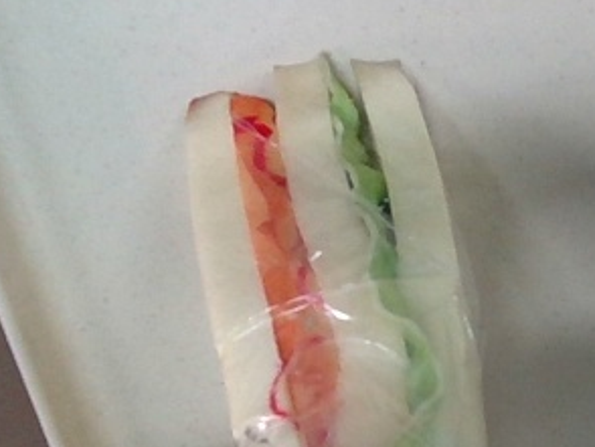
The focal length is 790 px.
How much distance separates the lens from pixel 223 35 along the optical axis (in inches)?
7.34

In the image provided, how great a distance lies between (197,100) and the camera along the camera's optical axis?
7.34 inches

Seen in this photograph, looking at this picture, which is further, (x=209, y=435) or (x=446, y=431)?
(x=209, y=435)

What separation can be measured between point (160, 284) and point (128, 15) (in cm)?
6.4

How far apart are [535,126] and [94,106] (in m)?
0.104

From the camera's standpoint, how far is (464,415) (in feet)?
0.414

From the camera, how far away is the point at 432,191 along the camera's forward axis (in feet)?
0.513

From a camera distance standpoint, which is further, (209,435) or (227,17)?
(209,435)

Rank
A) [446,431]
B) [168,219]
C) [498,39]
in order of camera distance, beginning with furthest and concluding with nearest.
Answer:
[168,219] → [498,39] → [446,431]

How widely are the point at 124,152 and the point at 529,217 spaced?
0.320ft

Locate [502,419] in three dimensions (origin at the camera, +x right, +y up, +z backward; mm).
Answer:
(52, -50, -192)

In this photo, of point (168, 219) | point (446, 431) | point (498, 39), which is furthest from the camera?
point (168, 219)

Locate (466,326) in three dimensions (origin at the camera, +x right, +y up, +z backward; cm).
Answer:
(3.0, -1.9, -13.8)

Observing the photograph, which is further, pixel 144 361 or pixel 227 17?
pixel 144 361

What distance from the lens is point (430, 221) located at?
0.151m

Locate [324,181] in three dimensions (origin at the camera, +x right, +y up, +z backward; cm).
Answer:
(0.6, 0.8, -15.7)

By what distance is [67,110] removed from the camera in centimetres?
19.7

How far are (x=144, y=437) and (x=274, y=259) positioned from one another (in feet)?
0.284

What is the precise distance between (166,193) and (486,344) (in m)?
0.086

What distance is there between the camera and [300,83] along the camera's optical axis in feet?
0.582

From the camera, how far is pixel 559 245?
18.1 centimetres

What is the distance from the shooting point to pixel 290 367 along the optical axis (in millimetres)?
134

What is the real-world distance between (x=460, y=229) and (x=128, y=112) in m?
0.083
